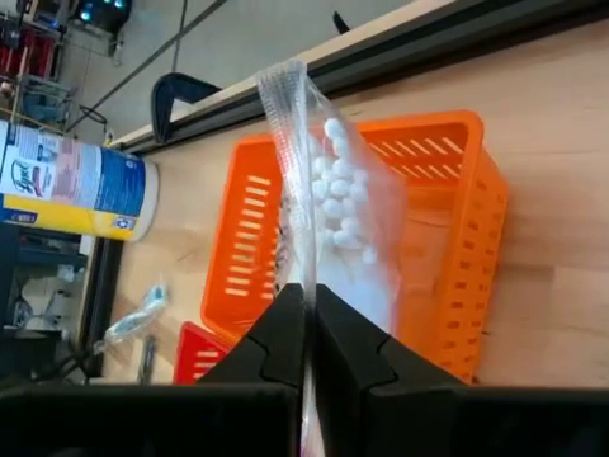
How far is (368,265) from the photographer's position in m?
0.134

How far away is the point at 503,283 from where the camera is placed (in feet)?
0.571

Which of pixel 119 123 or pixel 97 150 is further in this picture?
pixel 119 123

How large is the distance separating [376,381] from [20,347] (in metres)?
0.964

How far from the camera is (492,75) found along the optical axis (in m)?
0.191

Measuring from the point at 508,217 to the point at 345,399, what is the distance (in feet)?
0.444

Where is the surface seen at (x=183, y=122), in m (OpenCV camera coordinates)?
(-0.123, -0.107, 0.409)

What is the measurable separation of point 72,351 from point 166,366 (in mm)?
284

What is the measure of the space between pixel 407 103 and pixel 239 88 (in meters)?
0.182

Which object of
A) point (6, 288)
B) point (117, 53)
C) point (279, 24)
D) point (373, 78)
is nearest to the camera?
point (373, 78)

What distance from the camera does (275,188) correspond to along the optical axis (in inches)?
10.08

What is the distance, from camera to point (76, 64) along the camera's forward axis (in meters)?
4.904

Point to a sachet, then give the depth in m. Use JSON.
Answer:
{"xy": [340, 202], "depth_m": 0.128}

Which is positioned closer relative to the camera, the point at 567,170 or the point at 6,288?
the point at 567,170

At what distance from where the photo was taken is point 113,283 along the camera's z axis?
54.5 centimetres

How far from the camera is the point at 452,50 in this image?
197 millimetres

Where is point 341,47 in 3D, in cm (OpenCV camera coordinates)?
(2.3, -11.2, 25.7)

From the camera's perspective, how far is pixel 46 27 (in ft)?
14.886
